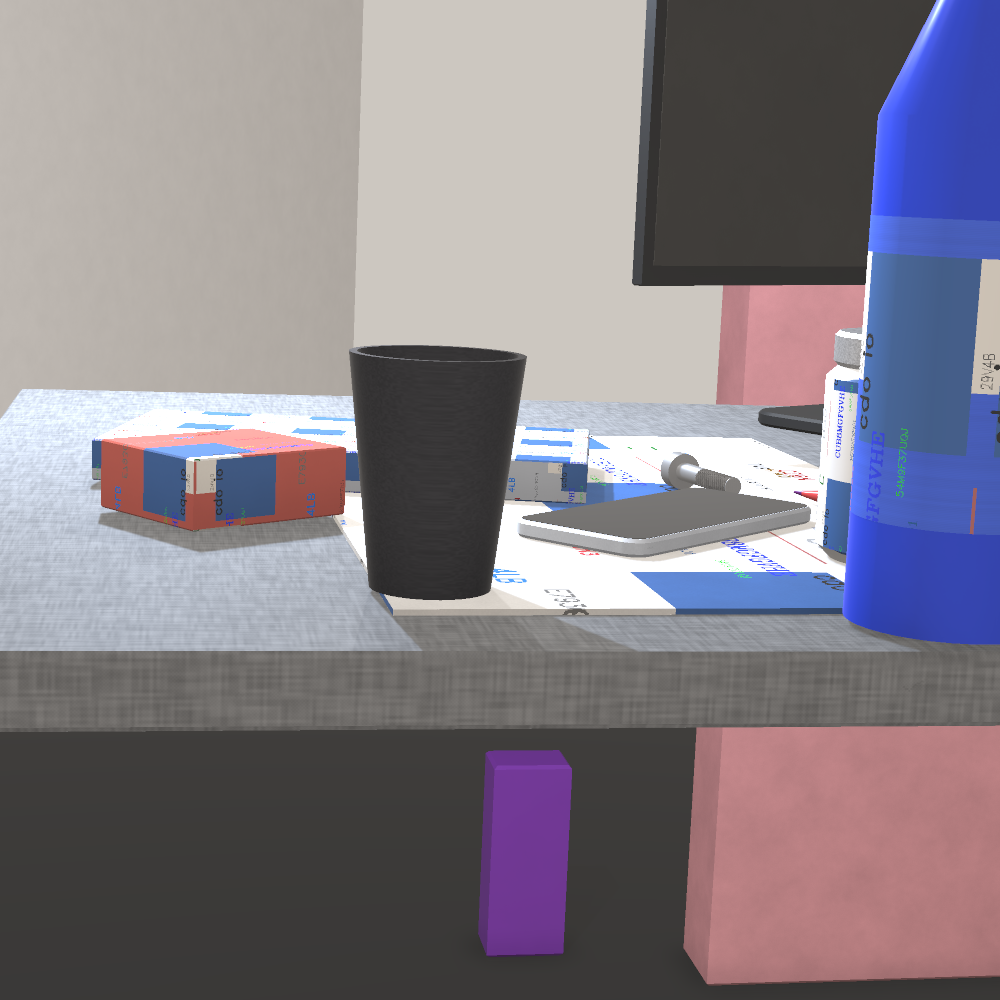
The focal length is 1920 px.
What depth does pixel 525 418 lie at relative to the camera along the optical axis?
1.313 m

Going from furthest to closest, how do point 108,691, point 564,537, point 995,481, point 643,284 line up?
point 643,284, point 564,537, point 995,481, point 108,691

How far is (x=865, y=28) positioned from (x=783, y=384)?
38.64 inches

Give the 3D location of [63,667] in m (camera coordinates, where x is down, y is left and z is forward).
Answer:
(0.055, 0.144, 0.633)

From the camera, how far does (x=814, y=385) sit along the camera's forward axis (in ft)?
7.192

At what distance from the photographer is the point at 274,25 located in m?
5.262

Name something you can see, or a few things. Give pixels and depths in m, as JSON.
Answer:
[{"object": "phone", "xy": [663, 521], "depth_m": 0.867}, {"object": "box", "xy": [222, 478], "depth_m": 0.845}]

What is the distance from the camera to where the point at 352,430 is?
1035 mm

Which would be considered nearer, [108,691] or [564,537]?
[108,691]

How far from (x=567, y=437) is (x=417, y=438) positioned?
1.127 feet

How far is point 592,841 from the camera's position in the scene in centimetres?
279.0

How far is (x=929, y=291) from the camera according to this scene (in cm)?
67.4

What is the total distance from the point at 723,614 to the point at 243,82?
461.4 centimetres

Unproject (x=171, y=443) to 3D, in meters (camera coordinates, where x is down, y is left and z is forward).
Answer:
(-0.026, 0.151, 0.880)

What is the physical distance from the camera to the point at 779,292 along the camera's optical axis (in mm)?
2167

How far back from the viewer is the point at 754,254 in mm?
1186

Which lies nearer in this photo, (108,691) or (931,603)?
(108,691)

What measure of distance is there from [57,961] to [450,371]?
1.777 metres
